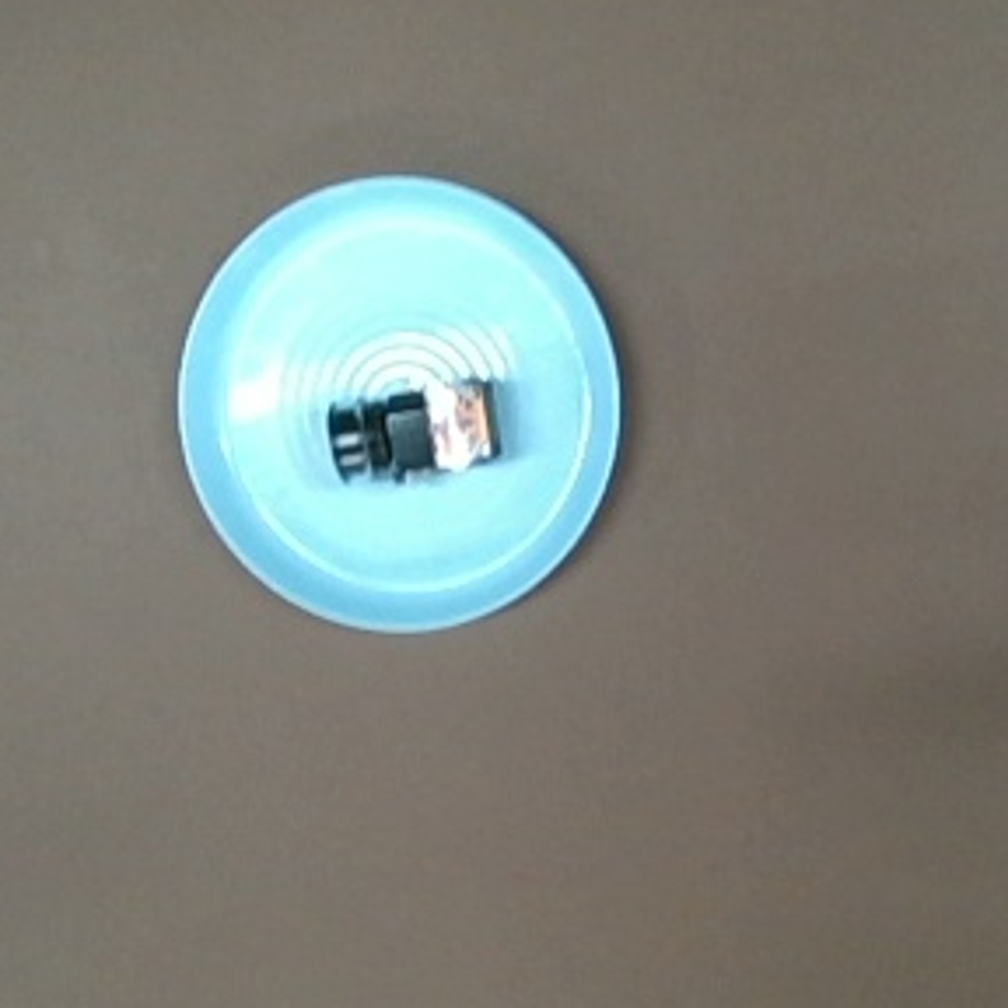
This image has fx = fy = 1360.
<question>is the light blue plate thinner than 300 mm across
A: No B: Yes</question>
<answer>B: Yes</answer>
